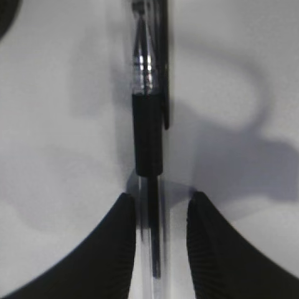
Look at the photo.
- How much more depth does the surface at (51, 229) have than the pen at pixel (147, 125) in metres? No need to be exact. Tell me briefly.
- Looks like 0.03 metres.
- How far back from the lens is the surface at (250, 161) in metres? No need to be exact. Answer in a sentence.
- The surface at (250, 161) sits about 0.11 metres away.
- What's the distance from my viewpoint to the surface at (10, 192) in metres? No need to be exact. Tell me briefly.
- Roughly 0.13 metres.
- What's the depth to the surface at (40, 143) in metres? No need to be exact. Answer in a sentence.
- The depth is 0.12 metres.
- The surface at (233, 69) is how far from the camera in metres? No need to be exact. Tell me briefly.
- Close to 0.10 metres.
